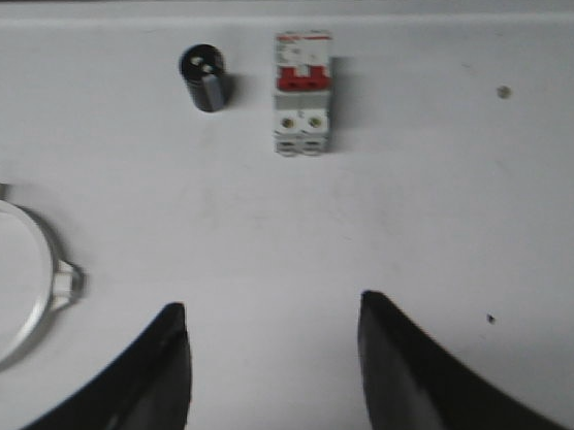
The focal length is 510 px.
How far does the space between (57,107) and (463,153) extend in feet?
0.996

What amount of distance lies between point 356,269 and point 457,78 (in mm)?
165

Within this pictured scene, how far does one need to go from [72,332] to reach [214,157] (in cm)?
15.4

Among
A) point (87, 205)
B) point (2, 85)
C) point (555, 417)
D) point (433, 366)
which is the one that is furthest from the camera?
point (2, 85)

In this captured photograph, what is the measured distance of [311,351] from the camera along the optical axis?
1.106ft

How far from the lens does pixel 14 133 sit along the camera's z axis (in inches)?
14.81

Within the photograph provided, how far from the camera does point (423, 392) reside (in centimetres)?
7.6

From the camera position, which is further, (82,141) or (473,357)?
(82,141)

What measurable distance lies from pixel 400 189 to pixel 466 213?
4.7cm

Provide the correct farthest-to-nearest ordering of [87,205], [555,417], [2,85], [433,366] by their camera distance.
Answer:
1. [2,85]
2. [87,205]
3. [555,417]
4. [433,366]

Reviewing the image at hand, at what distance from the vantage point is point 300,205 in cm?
36.1

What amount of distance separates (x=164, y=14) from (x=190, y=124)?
0.318ft

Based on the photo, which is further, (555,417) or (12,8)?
(12,8)

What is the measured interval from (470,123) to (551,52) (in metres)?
0.087

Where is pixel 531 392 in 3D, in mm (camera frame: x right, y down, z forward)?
(152, 111, 330)

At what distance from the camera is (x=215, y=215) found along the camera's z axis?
0.360 meters

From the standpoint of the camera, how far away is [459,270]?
349mm

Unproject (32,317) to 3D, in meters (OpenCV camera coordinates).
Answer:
(-0.168, 0.067, 0.334)

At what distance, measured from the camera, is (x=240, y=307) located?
34.4cm

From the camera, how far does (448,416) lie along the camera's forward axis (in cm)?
6.9

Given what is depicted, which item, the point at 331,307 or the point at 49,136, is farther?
the point at 49,136

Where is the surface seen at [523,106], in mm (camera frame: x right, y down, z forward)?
(173, -80, 379)

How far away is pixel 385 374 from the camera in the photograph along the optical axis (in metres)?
0.095
